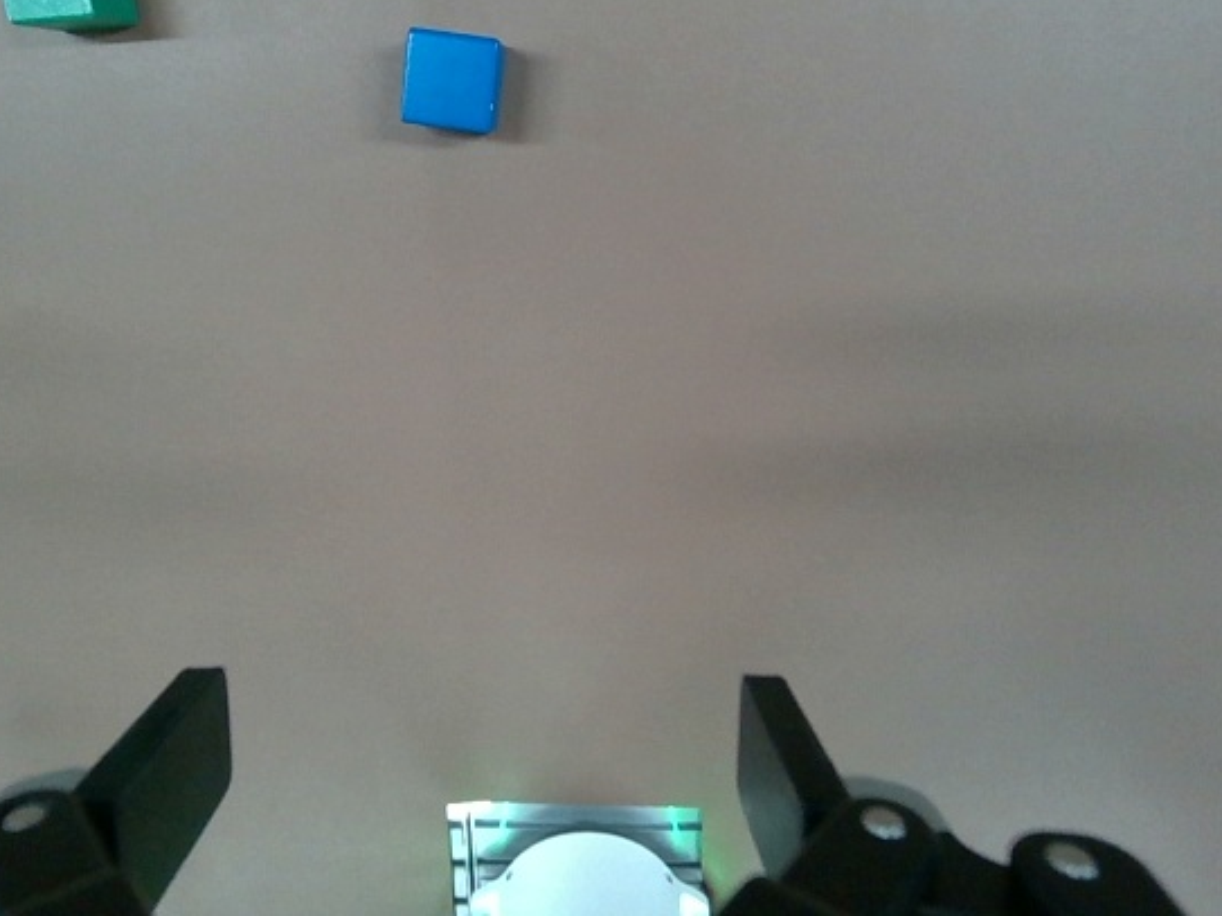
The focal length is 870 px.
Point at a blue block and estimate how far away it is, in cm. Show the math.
Pixel: (451, 70)
Endpoints: (404, 74), (500, 87)
Size in the image = √((500 - 404)² + (87 - 74)²) = 97 px
True size ≈ 5.3 cm
Distance = focal length · true size / size in the image = 870 · 5.3 / 97 = 47.5 cm
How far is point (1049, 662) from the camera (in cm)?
62.3
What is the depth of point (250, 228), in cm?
55.1
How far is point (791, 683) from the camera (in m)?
0.636
